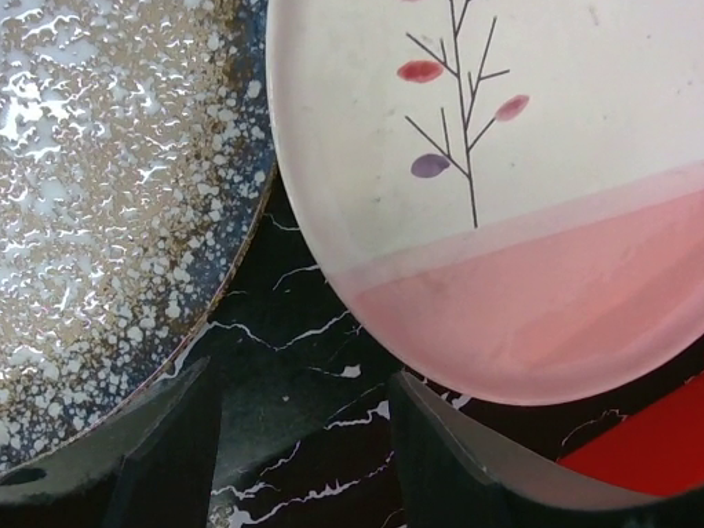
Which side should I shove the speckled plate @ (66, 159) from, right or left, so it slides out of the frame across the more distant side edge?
left

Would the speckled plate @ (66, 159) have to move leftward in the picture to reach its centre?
no

